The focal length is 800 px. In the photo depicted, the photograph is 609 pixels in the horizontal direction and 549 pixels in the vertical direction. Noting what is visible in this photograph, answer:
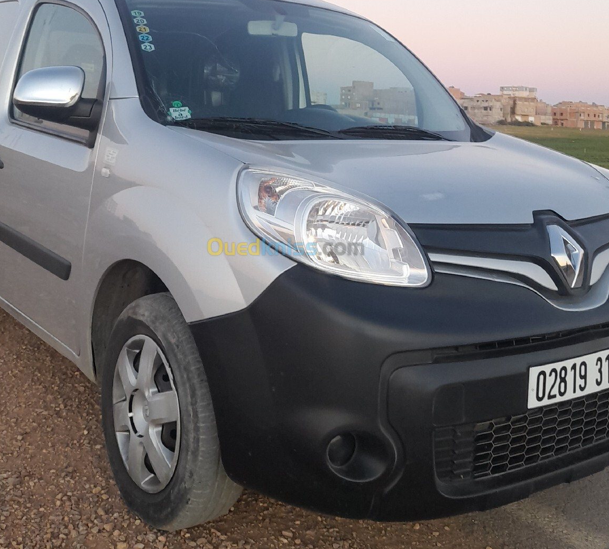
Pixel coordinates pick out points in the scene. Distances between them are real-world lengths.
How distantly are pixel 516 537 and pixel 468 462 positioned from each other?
61 centimetres

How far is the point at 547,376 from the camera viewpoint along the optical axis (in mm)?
2082

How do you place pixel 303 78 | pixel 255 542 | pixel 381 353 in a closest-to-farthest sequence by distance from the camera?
pixel 381 353, pixel 255 542, pixel 303 78

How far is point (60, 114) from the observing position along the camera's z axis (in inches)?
107

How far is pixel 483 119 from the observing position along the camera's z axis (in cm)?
515

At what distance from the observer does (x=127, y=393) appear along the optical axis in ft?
8.25

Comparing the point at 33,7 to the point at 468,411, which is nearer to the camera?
the point at 468,411

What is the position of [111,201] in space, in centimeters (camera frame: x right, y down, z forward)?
(-61, -23, 252)

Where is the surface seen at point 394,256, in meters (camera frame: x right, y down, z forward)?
(0.23, -0.05, 2.04)

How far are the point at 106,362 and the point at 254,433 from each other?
0.75 meters

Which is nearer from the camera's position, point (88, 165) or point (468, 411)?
point (468, 411)

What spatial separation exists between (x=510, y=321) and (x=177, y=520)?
43.4 inches

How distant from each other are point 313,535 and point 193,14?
1.94m

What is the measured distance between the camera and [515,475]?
7.00 ft

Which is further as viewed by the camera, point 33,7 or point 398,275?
point 33,7

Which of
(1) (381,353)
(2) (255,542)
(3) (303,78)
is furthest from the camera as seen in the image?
(3) (303,78)

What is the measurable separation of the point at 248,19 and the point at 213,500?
1.93 meters

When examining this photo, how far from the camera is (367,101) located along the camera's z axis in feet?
10.8

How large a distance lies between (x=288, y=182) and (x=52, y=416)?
1709mm

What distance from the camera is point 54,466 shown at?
2849mm

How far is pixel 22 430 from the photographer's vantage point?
3.14 meters

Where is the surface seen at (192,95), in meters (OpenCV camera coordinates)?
(-0.39, -0.62, 2.74)

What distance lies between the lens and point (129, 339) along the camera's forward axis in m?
2.46
